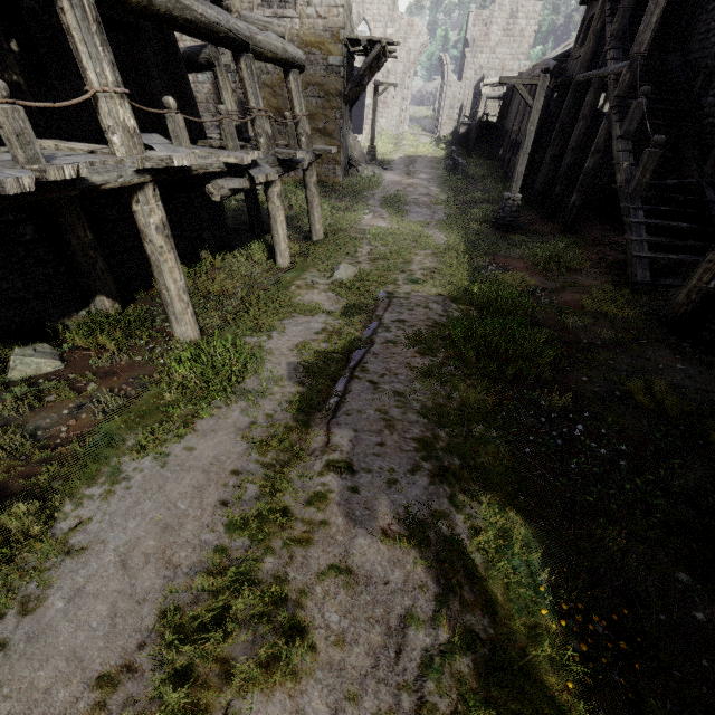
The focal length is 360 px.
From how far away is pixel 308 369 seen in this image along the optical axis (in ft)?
17.7

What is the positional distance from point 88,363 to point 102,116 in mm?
3506

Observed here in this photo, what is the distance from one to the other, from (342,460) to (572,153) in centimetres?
1631

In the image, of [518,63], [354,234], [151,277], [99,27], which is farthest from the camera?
[518,63]

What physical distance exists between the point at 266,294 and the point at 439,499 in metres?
5.99

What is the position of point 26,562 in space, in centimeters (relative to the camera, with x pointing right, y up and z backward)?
(-271, -168, -292)

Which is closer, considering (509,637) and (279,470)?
(509,637)

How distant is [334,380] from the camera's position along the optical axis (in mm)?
5336

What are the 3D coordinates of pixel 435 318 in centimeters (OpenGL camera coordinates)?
(155, 77, -714)

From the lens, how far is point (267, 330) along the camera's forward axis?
253 inches

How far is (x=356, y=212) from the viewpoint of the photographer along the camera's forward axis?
14.0 metres

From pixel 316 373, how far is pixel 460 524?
2.91 metres

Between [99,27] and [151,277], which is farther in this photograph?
[151,277]

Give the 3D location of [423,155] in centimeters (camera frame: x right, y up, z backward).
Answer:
(532, 1613, -2859)

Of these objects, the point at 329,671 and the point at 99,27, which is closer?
the point at 329,671

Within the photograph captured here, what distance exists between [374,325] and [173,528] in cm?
468

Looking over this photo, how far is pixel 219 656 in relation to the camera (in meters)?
2.49

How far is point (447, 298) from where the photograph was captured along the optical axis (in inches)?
317

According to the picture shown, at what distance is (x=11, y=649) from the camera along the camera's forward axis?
241cm

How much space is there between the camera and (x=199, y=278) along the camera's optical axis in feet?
27.6

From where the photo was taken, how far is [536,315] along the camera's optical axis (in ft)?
25.6

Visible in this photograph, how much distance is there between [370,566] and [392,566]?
0.19 m

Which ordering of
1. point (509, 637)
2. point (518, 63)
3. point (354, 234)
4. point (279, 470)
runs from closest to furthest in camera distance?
1. point (509, 637)
2. point (279, 470)
3. point (354, 234)
4. point (518, 63)
